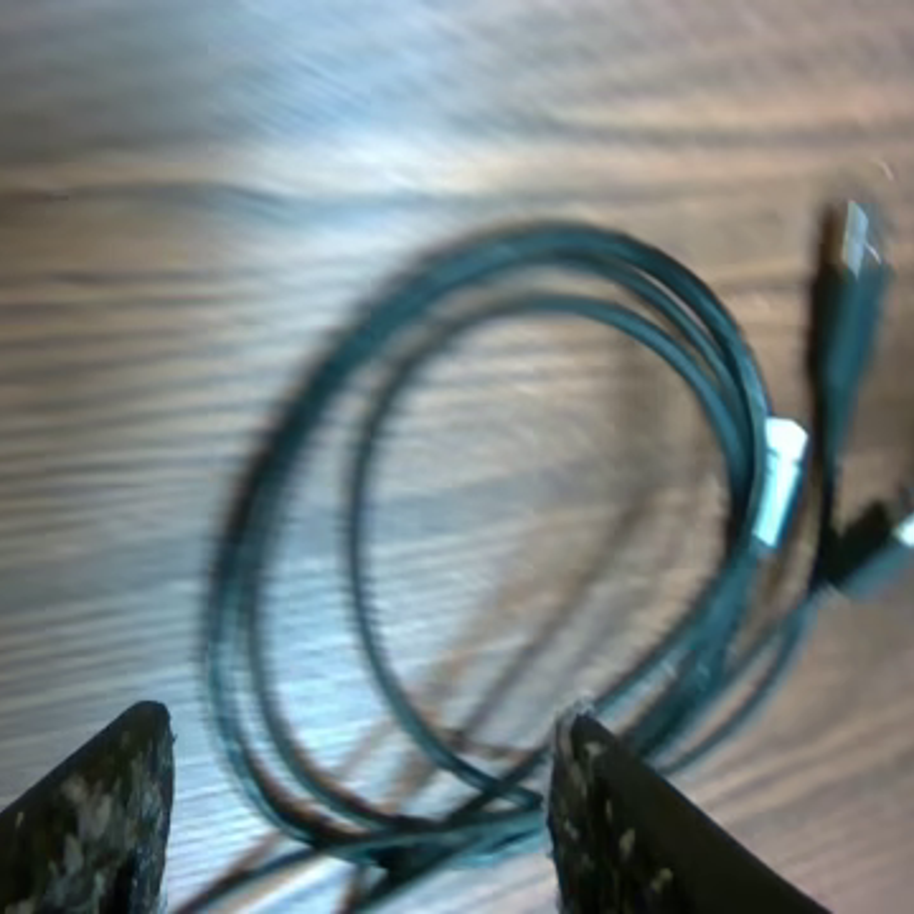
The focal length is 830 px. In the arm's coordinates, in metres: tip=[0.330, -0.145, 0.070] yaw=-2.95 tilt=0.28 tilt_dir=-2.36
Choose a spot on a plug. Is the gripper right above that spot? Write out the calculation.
Plug: at (897, 524)
Where the gripper would land: (279, 513)
Offset right in the picture ≈ 0.152 m
Offset up in the picture ≈ -0.014 m
Picture right, in the arm's axes = (cos(yaw), sin(yaw)) = (cos(-2.95), sin(-2.95)) = (-0.982, -0.190)
Picture up, in the arm's axes = (-sin(yaw), cos(yaw)) = (0.190, -0.982)
Move = offset right × picture right + offset up × picture up = 0.152 × (-0.982, -0.190) + (-0.014) × (0.190, -0.982) = (-0.152, -0.015) m
Target = tip + move = (0.330, -0.145) + (-0.152, -0.015) = (0.178, -0.160) m
Length of the move = √((-0.152)² + (-0.015)²) = 0.153 m
Lined up (within 0.02 m)? 0.153 ≥ 0.02, so no
